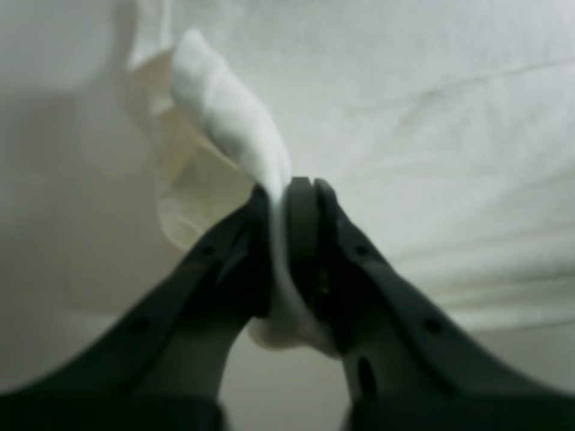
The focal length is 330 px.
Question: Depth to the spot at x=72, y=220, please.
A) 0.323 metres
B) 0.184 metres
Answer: B

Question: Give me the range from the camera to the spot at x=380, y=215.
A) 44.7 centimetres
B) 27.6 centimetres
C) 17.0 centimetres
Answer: C

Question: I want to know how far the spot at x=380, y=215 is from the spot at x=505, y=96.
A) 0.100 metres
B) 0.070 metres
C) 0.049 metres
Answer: A

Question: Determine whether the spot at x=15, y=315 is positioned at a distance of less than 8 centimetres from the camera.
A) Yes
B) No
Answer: B

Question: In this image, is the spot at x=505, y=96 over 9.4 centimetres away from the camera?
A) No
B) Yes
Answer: B

